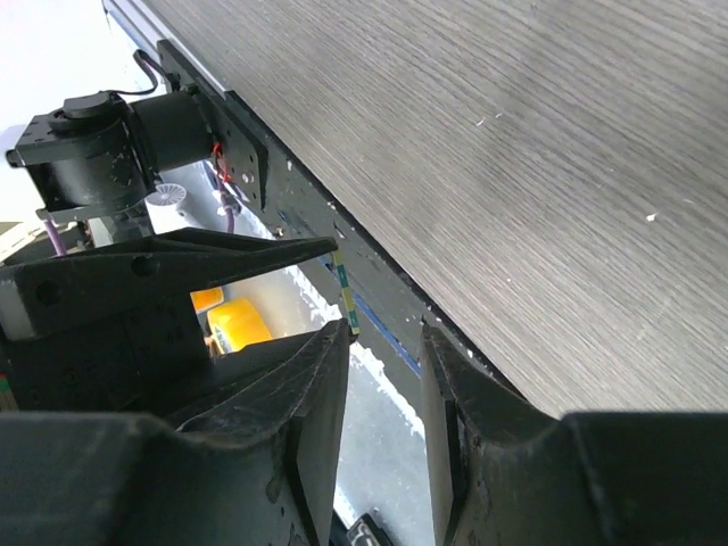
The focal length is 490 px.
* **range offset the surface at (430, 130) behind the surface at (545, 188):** 4.1cm
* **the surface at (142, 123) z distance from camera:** 41.3cm
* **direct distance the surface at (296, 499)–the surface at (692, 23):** 15.0cm
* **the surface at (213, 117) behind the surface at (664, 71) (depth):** 29.6cm
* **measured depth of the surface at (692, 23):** 12.5cm
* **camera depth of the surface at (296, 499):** 7.4cm
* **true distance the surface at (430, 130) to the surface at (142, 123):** 28.7cm
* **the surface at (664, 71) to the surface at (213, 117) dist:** 37.5cm
